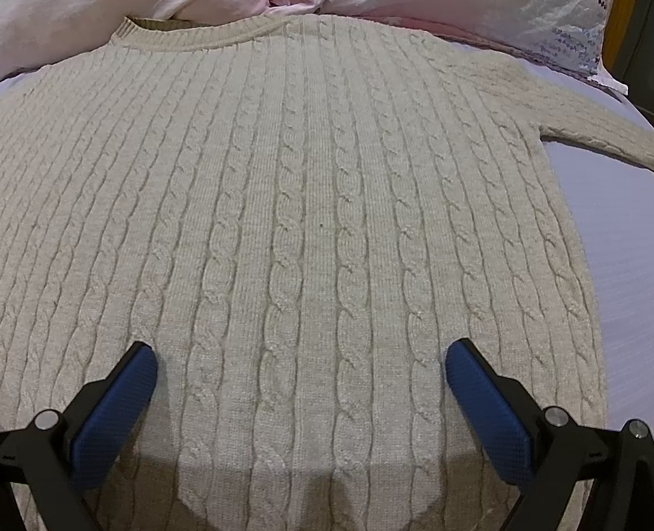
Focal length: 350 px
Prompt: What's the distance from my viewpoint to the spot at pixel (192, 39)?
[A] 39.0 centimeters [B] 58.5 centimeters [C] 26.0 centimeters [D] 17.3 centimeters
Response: C

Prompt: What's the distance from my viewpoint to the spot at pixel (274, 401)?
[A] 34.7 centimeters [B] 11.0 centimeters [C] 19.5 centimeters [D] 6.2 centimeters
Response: B

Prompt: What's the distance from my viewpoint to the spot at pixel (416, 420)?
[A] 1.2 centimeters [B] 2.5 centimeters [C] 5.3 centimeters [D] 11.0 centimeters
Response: D

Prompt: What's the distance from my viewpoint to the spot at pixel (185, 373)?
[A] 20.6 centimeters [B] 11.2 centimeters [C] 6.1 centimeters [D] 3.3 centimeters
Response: B

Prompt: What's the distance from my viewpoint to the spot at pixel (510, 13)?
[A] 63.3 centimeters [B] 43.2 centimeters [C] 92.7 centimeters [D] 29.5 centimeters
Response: D

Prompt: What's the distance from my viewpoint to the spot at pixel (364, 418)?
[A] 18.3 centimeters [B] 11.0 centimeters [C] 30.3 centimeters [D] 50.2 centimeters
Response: B

